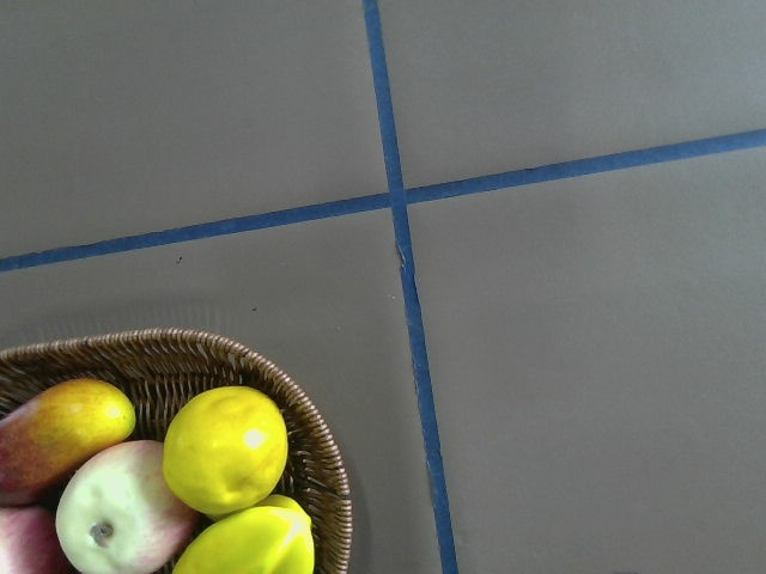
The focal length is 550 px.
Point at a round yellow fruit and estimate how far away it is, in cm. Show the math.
Location: (224, 459)
Edge pixels: (225, 386), (225, 513)
Size in pixels = 513 − 386 = 127 px
True size ≈ 7.2 cm
Distance = focal length × true size ÷ size in pixels = 550 × 7.2 ÷ 127 = 31.2 cm
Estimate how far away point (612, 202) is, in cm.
35.0
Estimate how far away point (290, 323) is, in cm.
37.9
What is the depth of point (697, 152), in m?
0.344
